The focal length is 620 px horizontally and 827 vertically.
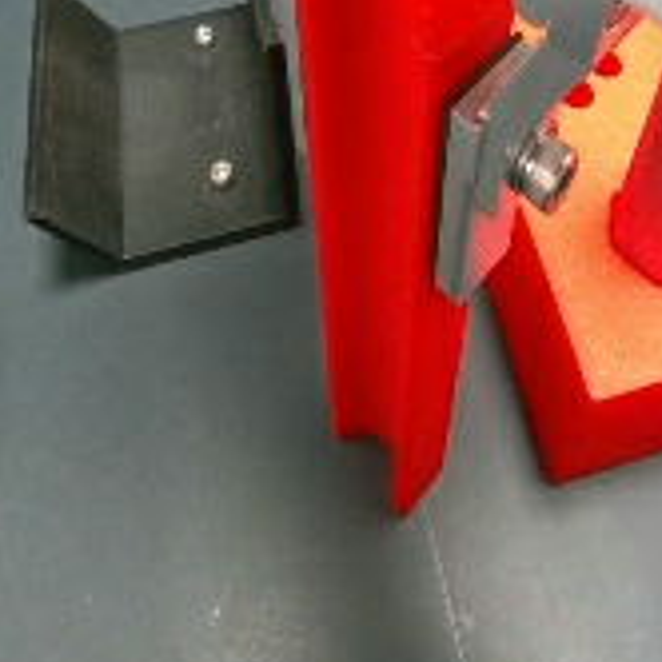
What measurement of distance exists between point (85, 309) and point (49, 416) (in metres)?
0.038

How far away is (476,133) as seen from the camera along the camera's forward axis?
4.60 inches

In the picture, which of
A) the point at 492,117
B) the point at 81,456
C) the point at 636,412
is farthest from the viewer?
the point at 81,456

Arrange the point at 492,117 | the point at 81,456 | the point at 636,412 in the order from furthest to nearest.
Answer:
the point at 81,456
the point at 636,412
the point at 492,117

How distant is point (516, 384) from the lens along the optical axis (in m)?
0.242

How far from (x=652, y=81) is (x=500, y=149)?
163 mm

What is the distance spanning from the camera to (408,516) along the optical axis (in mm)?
223

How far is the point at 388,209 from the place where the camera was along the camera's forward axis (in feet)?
0.530

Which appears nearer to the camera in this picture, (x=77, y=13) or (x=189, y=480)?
(x=189, y=480)

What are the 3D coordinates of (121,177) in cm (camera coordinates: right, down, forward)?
(-9.5, -5.3, 28.8)

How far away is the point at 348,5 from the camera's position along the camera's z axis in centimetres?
13.1

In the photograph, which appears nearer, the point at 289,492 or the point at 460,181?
the point at 460,181

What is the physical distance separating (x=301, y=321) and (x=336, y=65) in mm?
128

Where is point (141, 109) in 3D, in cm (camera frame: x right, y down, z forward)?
(-9.2, -8.1, 30.6)

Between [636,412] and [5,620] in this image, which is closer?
[636,412]

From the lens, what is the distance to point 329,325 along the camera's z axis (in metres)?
0.203

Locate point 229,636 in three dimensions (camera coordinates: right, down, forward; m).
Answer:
(-0.033, 0.076, 0.210)

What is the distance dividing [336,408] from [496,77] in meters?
0.127

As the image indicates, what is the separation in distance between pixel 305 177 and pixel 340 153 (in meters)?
0.140

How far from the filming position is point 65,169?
0.865 feet

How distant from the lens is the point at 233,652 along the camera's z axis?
0.208m

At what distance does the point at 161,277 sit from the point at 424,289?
150 mm

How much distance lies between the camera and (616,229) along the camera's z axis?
203 millimetres
